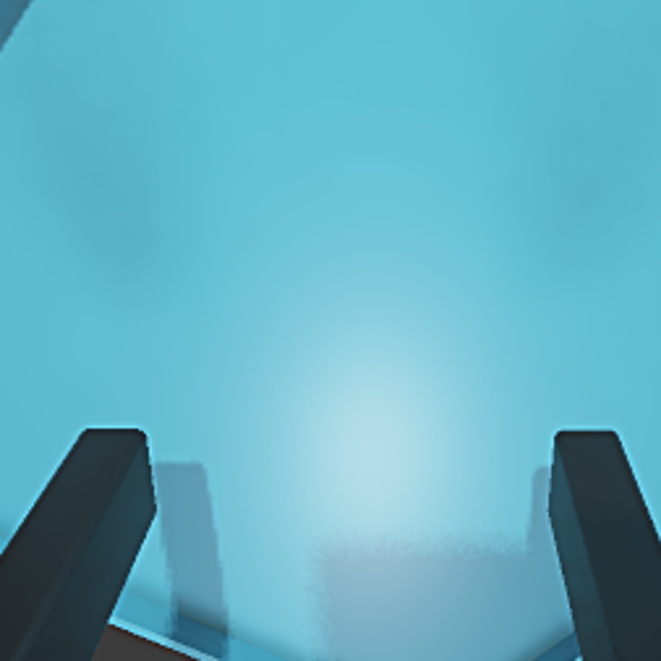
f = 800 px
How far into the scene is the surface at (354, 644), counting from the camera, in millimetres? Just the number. 227
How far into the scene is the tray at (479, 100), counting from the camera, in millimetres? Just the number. 134
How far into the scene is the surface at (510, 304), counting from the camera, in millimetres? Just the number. 159
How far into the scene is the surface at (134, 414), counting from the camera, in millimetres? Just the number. 180
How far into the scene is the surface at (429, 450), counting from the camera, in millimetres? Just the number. 184
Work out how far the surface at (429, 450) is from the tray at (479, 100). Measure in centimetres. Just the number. 8.4
